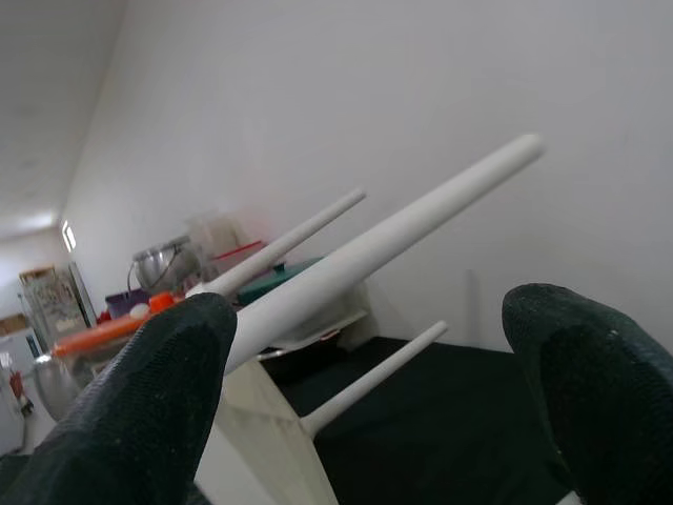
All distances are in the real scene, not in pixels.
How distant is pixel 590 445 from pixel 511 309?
1.29 inches

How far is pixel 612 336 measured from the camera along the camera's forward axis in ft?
0.23

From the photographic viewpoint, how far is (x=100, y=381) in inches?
2.61

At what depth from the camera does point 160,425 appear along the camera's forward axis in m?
0.07

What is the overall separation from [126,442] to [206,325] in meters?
0.03

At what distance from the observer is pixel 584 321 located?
75mm

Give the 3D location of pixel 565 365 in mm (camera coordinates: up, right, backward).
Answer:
(-21, 41, -77)

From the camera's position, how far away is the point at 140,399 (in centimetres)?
6.4

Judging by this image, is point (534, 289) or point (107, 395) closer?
point (107, 395)

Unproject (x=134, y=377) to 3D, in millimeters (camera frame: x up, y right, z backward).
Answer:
(-19, -32, -66)

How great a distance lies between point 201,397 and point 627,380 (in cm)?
7.0

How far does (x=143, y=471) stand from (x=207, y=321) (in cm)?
2.9

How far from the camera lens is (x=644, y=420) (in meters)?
0.06

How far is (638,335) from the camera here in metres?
0.07

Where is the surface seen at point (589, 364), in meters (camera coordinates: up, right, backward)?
(-0.019, 0.042, -0.072)

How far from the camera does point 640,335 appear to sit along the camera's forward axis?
0.229 ft

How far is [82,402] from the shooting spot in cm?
6.3

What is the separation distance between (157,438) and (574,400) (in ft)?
0.23
